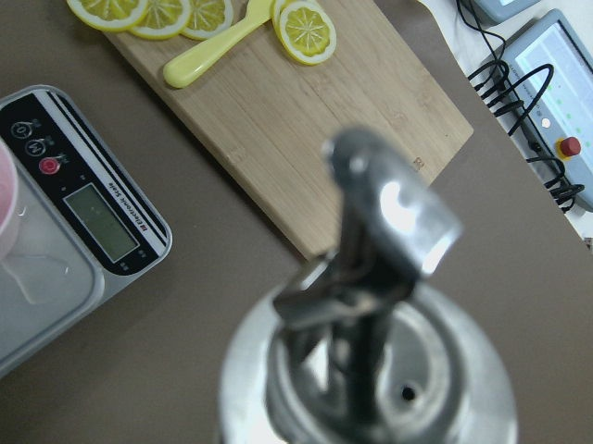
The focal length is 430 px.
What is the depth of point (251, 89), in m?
0.361
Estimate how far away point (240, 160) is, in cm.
34.6
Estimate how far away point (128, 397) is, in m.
0.298
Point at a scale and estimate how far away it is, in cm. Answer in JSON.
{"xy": [91, 231], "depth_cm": 28.8}
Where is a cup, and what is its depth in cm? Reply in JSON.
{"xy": [6, 230], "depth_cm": 25.5}
